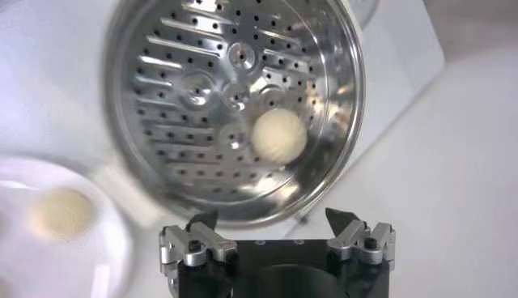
Prompt: The baozi width?
[A] 4 centimeters
[B] 7 centimeters
[C] 14 centimeters
Response: B

Prompt: camera to the steamer distance pls
[A] 15 centimeters
[B] 31 centimeters
Response: B

